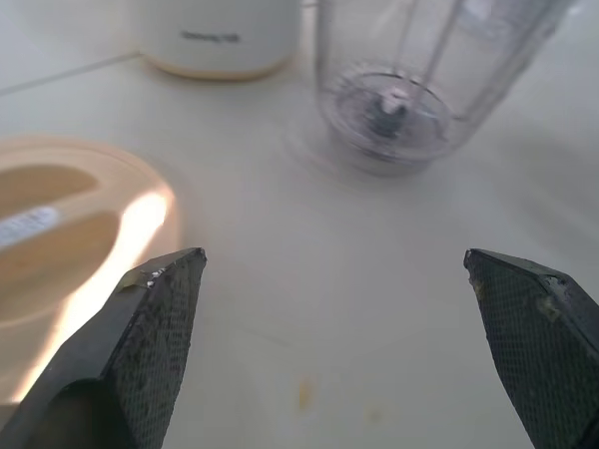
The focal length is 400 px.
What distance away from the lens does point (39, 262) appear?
0.161 metres

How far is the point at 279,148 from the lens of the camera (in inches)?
9.61

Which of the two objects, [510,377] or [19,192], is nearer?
[510,377]

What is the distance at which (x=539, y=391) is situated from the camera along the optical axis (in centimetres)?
7.0

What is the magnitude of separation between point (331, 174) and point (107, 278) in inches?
5.30

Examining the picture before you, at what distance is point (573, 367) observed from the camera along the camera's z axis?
2.44 inches

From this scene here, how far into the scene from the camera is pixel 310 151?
9.61 inches

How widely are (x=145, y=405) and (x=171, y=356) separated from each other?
1.2 centimetres

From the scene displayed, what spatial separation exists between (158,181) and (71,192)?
3.9 centimetres

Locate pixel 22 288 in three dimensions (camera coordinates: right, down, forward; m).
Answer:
(-0.115, 0.027, 0.159)

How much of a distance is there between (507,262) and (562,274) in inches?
0.40

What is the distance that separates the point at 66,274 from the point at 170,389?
0.124 metres

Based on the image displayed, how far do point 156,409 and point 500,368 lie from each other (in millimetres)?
70

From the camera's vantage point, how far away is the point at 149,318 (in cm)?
6.5

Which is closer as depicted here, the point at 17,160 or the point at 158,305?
the point at 158,305

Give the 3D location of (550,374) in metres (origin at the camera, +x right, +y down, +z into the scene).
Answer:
(0.044, 0.026, 0.067)

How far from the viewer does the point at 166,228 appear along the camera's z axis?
18.1cm

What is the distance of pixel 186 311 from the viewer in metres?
0.085

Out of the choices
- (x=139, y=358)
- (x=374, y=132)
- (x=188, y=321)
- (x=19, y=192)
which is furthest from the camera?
(x=374, y=132)

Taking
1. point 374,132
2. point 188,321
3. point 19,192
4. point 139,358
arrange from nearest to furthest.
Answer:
point 139,358, point 188,321, point 19,192, point 374,132

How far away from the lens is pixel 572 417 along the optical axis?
0.203 feet

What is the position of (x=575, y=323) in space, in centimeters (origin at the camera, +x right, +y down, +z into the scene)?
(4.5, 1.6, 6.4)

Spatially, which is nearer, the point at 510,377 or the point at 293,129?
the point at 510,377
